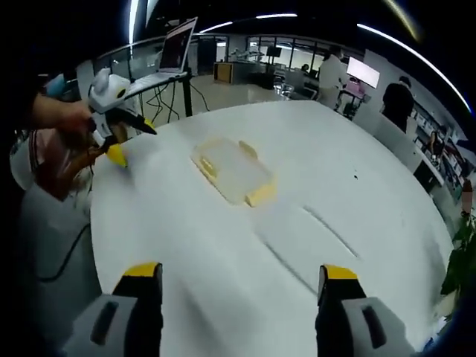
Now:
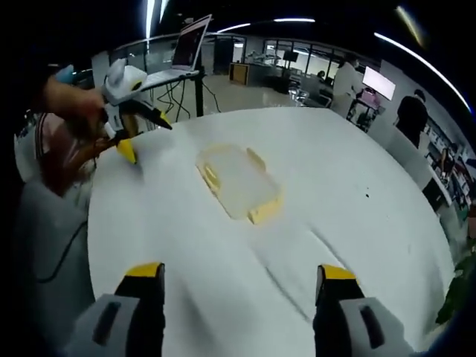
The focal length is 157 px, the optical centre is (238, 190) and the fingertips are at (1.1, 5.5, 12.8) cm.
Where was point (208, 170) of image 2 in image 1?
[205, 162]
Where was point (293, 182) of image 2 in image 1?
[284, 168]
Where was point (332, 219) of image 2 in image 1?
[325, 200]
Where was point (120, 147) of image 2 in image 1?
[109, 153]
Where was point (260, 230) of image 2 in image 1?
[258, 211]
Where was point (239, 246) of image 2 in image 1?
[239, 228]
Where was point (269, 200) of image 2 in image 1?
[263, 185]
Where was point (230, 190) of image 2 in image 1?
[226, 178]
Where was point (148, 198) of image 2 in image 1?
[143, 197]
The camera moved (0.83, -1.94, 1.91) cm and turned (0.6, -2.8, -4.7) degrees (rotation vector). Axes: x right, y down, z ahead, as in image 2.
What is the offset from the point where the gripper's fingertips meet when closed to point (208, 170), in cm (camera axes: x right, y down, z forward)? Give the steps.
Match in image 1: (205, 162)
Lens distortion: small
With the camera's turn undone = (205, 162) rotated by (-0.6, 2.8, 4.7) degrees = (215, 162)
Shift in y = 162 − 170 = -8 px, too small to triangulate
Depth ≈ 26.6 cm
Right of the camera = (x − centre x) × depth / focal length = (208 − 238) × 26.6 / 157 = -5.1 cm
Down from the camera = (y − centre y) × depth / focal length = (170 − 190) × 26.6 / 157 = -3.4 cm
From the fingertips = (right, down, depth) − fingertips = (-5.1, -3.4, 26.6) − (1.1, 5.5, 12.8) = (-6.2, -8.9, 13.8) cm
Would the fingertips close on that exact spot? no
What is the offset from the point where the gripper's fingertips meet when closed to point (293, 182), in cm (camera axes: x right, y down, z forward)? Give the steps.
Match in image 1: (284, 168)
Lens distortion: small
With the camera's turn undone = (284, 168) rotated by (-0.6, 2.8, 4.7) degrees = (294, 174)
Shift in y = 174 − 182 = -8 px, too small to triangulate
Depth ≈ 30.4 cm
Right of the camera ≈ 11.1 cm
Down from the camera ≈ -1.6 cm
From the fingertips = (right, down, depth) − fingertips = (11.1, -1.6, 30.4) − (1.1, 5.5, 12.8) = (10.0, -7.1, 17.6) cm
Would the fingertips close on that exact spot? no
